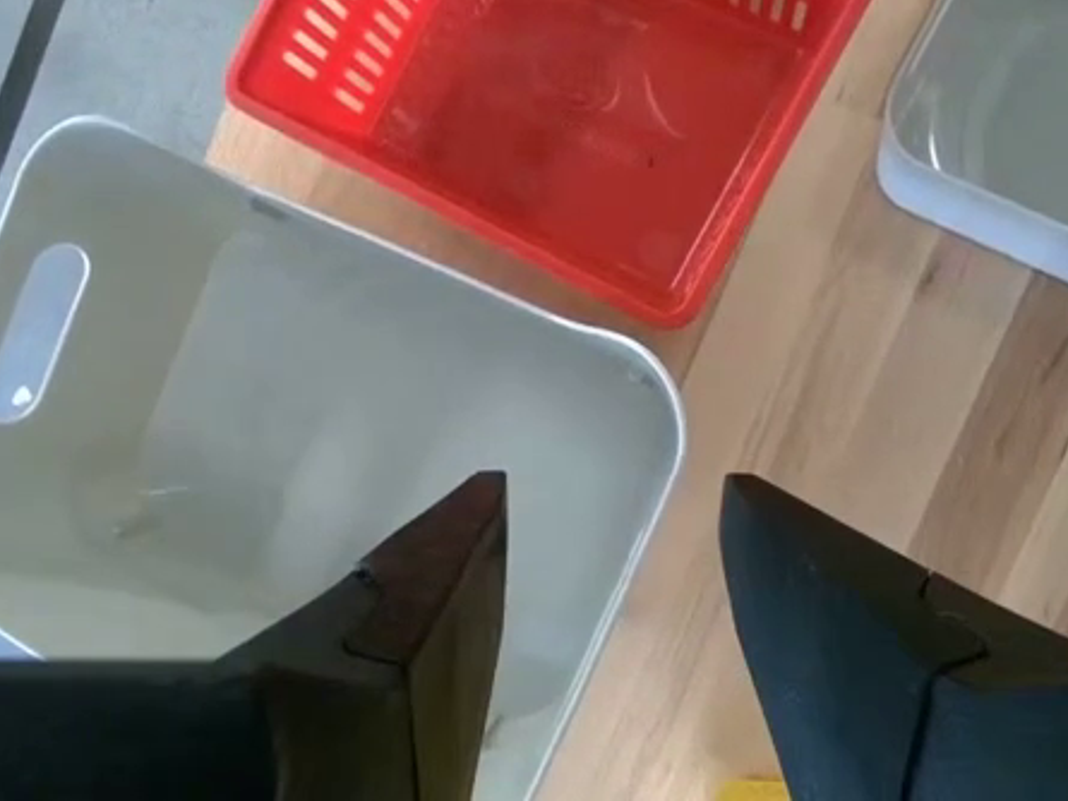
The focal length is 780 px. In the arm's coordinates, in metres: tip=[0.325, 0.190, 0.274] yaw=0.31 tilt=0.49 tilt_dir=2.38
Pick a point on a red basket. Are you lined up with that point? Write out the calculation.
Red basket: at (565, 82)
Spot straight below the gripper: (724, 457)
Error right in the picture ≈ -0.045 m
Error up in the picture ≈ 0.134 m
Picture right, in the arm's axes = (cos(yaw), sin(yaw)) = (cos(0.31), sin(0.31)) = (0.952, 0.305)
Picture up, in the arm's axes = (-sin(yaw), cos(yaw)) = (-0.305, 0.952)
Move = error right × picture right + error up × picture up = -0.045 × (0.952, 0.305) + 0.134 × (-0.305, 0.952) = (-0.084, 0.114) m
Goal = tip + move = (0.325, 0.190) + (-0.084, 0.114) = (0.241, 0.304) m
Distance to move = √((-0.084)² + 0.114²) = 0.142 m
Lined up (within 0.02 m)? 0.142 ≥ 0.02, so no
